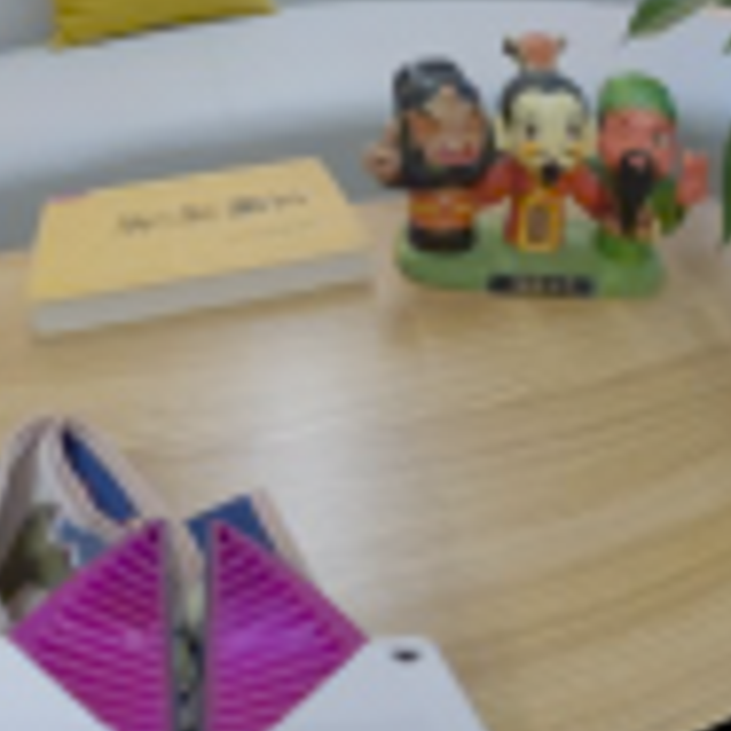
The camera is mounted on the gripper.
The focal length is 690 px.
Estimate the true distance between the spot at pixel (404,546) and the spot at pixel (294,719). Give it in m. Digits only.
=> 0.196
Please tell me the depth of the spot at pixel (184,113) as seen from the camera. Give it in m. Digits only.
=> 0.761
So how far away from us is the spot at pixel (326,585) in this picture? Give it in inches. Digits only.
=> 10.5
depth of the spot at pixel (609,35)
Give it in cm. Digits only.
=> 99.7
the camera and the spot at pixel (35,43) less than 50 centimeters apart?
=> no
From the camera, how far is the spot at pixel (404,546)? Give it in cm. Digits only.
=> 28.1
